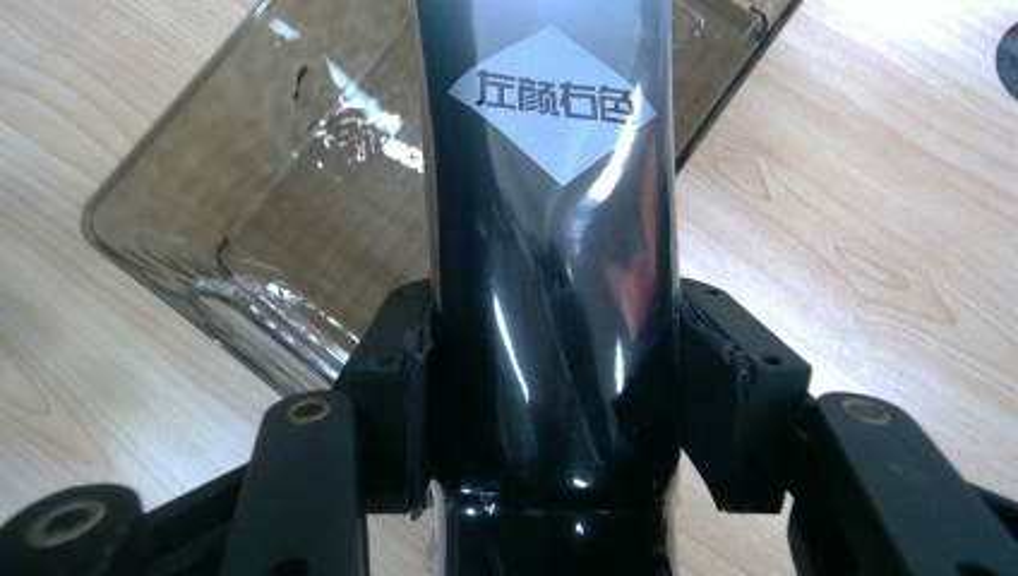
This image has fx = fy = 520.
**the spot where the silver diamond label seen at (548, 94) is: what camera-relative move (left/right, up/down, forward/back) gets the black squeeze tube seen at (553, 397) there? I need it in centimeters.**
Left: 0.1 cm, up: 4.4 cm, forward: 0.1 cm.

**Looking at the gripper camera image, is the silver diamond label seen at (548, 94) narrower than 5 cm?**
Yes.

